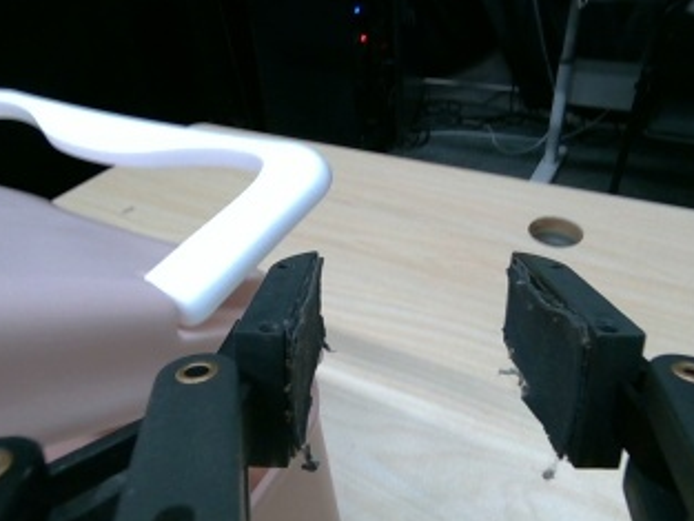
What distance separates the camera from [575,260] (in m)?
0.412

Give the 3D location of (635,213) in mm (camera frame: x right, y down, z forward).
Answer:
(283, -46, 456)

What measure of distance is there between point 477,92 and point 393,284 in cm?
202.9

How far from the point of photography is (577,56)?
4.841 feet

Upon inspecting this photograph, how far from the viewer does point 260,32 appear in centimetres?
157.6

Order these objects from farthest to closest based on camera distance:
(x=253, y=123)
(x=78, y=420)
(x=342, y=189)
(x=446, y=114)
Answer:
1. (x=446, y=114)
2. (x=253, y=123)
3. (x=342, y=189)
4. (x=78, y=420)

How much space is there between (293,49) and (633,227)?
1.406 m

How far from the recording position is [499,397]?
31.5cm

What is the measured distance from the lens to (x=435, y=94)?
231.3 centimetres

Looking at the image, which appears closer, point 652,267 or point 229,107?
point 652,267

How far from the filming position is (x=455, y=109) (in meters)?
2.196

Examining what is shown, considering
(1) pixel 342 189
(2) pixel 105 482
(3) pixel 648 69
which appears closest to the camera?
(2) pixel 105 482

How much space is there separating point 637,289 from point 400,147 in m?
1.630

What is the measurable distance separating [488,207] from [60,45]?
1076 mm

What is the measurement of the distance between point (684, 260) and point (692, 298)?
0.048 meters

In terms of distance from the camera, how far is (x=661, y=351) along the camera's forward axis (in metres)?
0.329

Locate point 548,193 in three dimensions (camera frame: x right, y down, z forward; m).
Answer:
(0.214, -0.070, 0.498)

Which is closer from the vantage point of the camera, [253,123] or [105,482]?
[105,482]

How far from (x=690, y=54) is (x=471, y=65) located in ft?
4.158

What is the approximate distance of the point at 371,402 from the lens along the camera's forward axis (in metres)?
0.323

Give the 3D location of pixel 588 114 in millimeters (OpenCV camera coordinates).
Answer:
(889, -538, 1718)

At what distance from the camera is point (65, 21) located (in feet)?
3.577
